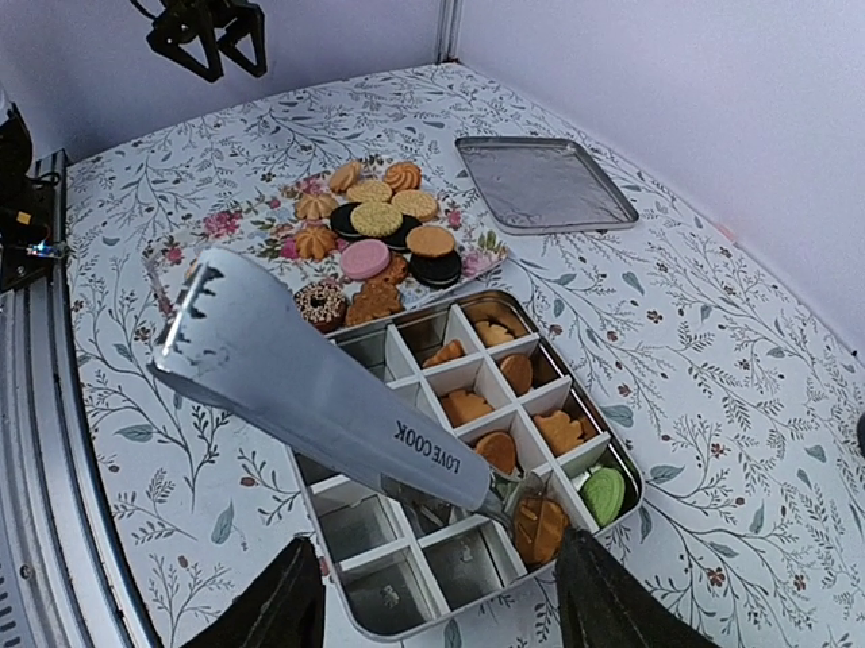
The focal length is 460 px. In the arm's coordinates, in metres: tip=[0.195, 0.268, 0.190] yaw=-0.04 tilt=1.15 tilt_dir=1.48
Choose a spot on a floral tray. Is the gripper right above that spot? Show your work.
Floral tray: at (260, 228)
Where the gripper would land: (407, 614)
Gap right in the image ≈ -0.153 m
Gap up in the image ≈ 0.326 m
Image right, in the arm's axes = (cos(yaw), sin(yaw)) = (cos(-0.04), sin(-0.04)) = (0.999, -0.040)
Image up, in the arm's axes = (-sin(yaw), cos(yaw)) = (0.040, 0.999)
Move = gap right * image right + gap up * image up = -0.153 * (0.999, -0.040) + 0.326 * (0.040, 0.999) = (-0.140, 0.332) m
New position = tip + move = (0.195, 0.268) + (-0.140, 0.332) = (0.055, 0.600) m
Distance to move = sqrt((-0.140)^2 + 0.332^2) = 0.360 m
Lined up (within 0.02 m)? 0.360 >= 0.02, so no
